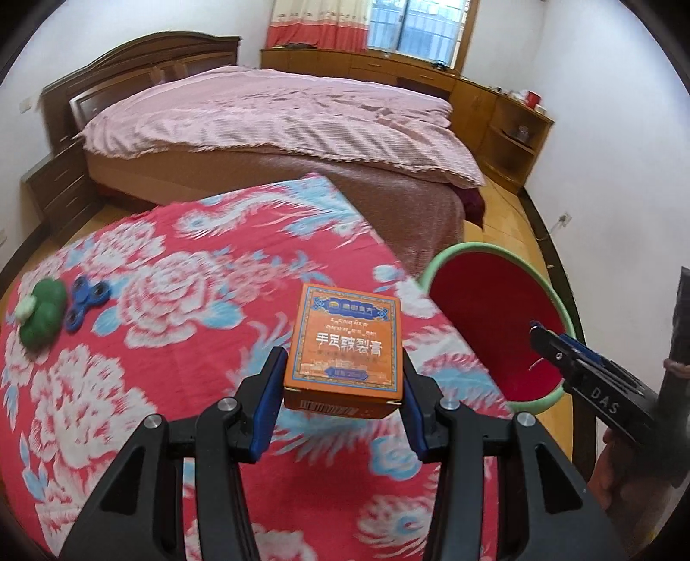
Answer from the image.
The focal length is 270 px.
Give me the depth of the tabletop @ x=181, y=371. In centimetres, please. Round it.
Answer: 17
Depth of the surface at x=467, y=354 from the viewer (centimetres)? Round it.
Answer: 21
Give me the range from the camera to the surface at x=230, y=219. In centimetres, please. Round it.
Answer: 29
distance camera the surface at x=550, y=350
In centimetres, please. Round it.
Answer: 14
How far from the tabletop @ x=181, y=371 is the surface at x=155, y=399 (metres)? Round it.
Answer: 0.03
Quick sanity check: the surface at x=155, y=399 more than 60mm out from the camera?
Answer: yep
